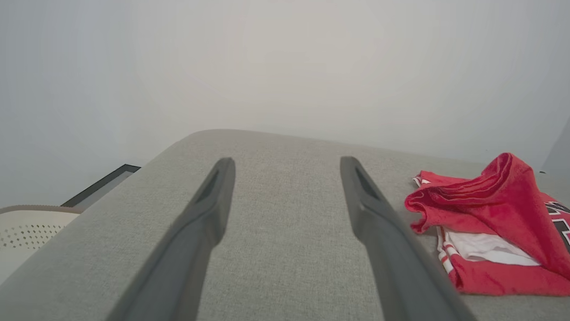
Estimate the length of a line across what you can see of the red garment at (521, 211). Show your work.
Physical size ≈ 13.1 cm
Edge pixels: (519, 293), (523, 162)
Size in the image = √((523 − 519)² + (293 − 162)²) = 131 px
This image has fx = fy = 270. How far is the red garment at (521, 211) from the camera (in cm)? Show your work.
Depth = focal length × physical size ÷ size in the image = 270 × 13.1 ÷ 131 = 27.0 cm
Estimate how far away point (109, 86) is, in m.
0.916
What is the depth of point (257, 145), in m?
0.515
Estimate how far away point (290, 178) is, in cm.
40.4
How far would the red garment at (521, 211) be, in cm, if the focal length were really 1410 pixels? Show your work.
Depth = focal length × physical size ÷ size in the image = 1410 × 13.1 ÷ 131 = 141.0 cm
